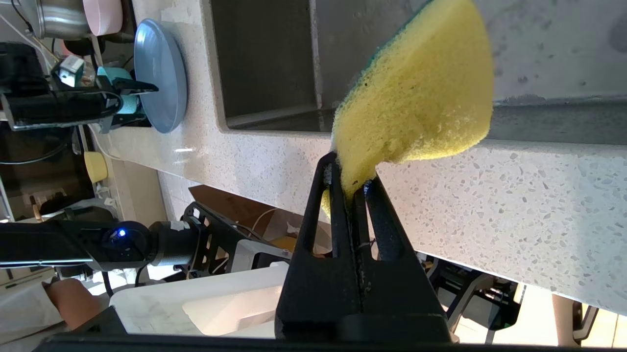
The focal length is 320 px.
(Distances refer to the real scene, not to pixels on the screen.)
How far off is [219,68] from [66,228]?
0.34 m

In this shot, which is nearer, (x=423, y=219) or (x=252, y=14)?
(x=423, y=219)

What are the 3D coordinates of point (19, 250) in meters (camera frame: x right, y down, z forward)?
(-0.410, 0.106, 0.436)

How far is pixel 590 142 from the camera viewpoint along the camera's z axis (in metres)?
0.20

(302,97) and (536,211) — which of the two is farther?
(302,97)

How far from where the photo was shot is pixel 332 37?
0.57 m

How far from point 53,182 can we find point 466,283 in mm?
1466

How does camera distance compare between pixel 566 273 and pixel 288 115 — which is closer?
pixel 566 273

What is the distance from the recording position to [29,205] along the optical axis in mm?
1151

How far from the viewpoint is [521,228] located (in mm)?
220

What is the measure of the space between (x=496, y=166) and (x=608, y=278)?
91 millimetres

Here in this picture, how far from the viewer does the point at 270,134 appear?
406 mm

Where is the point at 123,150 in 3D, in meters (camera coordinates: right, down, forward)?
(-0.576, -0.071, 0.948)

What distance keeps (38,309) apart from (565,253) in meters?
1.33

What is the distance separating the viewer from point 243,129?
1.621ft

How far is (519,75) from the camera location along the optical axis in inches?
14.73

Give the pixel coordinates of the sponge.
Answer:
[417, 93]

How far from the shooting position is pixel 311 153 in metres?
0.36
